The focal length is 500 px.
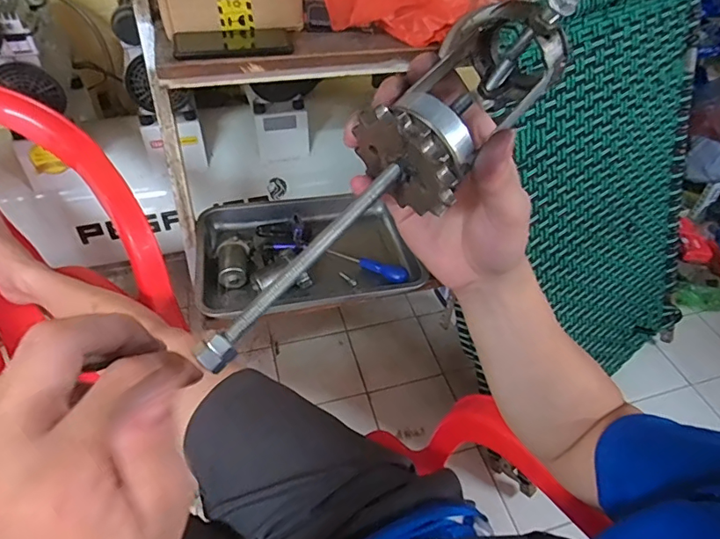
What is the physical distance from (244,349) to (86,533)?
3.742 feet

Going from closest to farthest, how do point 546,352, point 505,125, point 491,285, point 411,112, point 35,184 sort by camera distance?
point 411,112 → point 505,125 → point 491,285 → point 546,352 → point 35,184

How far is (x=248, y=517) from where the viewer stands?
53.4cm

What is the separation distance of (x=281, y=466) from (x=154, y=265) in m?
0.407

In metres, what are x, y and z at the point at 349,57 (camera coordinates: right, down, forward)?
(-0.014, -0.303, 0.708)

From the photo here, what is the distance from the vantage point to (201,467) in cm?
58.3

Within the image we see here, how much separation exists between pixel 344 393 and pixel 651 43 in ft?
3.104

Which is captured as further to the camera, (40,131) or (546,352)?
(40,131)

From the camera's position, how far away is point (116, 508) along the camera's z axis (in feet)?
0.558

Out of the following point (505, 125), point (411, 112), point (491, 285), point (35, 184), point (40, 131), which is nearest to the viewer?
point (411, 112)

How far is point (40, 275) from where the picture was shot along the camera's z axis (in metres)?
0.823

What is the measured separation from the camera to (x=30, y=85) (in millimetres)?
917

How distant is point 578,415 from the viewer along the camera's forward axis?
390mm

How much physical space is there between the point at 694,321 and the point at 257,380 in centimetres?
122.4

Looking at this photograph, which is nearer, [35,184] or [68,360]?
[68,360]

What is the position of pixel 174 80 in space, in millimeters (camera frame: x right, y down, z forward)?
(-254, -260, 688)

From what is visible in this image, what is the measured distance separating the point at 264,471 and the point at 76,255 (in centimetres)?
84.5

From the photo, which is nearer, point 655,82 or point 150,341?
point 150,341

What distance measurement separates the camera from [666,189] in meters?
1.031

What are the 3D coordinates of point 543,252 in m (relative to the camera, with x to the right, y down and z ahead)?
(0.306, -0.028, 0.814)

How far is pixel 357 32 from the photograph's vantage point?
73.8 cm

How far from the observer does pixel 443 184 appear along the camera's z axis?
0.214 m

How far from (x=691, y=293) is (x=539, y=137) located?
0.902 m
